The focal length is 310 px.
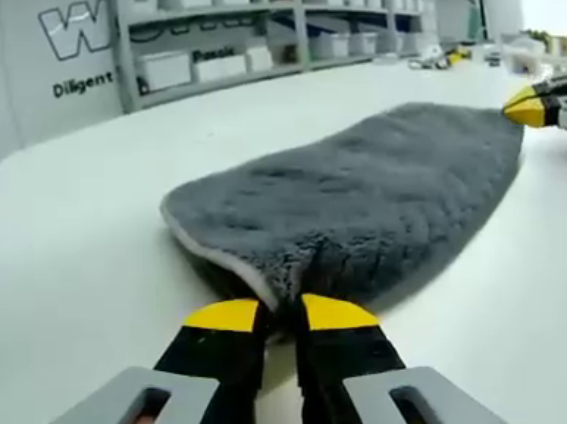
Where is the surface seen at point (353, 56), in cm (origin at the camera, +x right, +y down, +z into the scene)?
(74.7, -159.9, 291.4)

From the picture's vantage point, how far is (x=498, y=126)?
25.2 centimetres

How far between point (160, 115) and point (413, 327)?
2.724ft

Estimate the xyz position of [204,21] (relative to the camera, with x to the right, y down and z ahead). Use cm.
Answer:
(-72.4, -172.2, 240.5)

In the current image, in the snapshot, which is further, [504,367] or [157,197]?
[157,197]

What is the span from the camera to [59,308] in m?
0.160

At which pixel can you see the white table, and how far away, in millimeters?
(50,250), 222 millimeters

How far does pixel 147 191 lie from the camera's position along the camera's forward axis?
318 millimetres

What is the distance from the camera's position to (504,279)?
14.1 cm

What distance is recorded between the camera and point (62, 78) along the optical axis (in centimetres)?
184.4

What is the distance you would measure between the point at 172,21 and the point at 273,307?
2.819m

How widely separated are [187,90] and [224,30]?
0.929 m

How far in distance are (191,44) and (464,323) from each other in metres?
2.936

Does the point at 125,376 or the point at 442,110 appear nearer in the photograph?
the point at 125,376

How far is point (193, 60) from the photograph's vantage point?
8.238 feet

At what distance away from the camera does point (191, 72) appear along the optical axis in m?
2.293

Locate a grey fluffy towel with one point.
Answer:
(372, 189)

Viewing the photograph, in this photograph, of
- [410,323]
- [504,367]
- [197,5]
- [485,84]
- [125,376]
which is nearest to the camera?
[125,376]

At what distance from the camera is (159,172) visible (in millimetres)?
365
